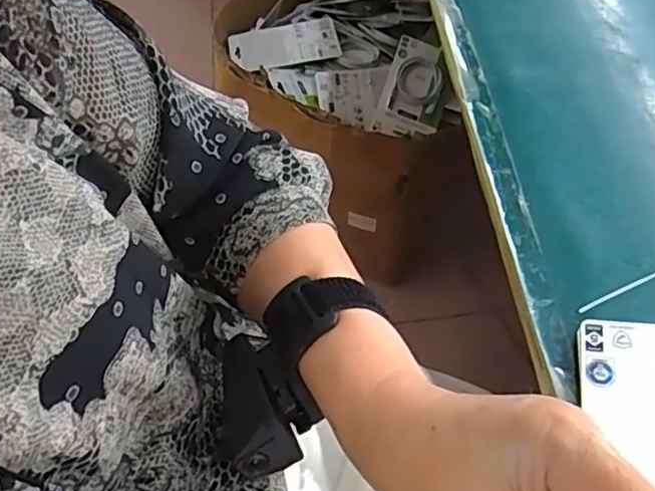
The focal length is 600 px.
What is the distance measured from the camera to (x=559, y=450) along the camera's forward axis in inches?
7.62

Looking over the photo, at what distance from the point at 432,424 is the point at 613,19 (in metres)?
0.452

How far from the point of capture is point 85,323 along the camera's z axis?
8.85 inches

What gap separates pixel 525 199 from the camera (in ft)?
1.368

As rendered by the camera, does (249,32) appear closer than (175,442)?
No

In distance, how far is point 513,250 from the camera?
0.395 m

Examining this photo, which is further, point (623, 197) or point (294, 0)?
point (294, 0)

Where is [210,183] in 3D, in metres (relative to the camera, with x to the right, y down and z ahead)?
(-0.062, -0.034, 0.323)

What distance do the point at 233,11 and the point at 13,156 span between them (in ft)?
3.019

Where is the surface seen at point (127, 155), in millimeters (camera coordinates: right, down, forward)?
(-95, -44, 291)

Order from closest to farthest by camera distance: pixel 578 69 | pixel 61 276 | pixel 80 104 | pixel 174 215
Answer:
1. pixel 61 276
2. pixel 80 104
3. pixel 174 215
4. pixel 578 69

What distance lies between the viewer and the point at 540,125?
45.7 cm

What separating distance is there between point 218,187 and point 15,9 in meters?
0.126

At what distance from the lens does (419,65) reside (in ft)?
3.091

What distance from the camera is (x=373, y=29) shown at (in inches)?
39.64

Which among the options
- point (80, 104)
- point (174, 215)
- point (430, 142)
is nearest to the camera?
point (80, 104)

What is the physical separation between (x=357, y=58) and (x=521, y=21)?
19.78 inches

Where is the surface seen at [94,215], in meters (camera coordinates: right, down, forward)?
(-0.088, -0.012, 0.234)

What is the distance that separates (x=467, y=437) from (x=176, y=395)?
5.79 inches

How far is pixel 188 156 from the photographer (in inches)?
12.48

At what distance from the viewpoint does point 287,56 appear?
0.970 meters

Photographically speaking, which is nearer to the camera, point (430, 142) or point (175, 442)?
point (175, 442)

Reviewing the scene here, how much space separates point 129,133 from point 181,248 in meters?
0.077
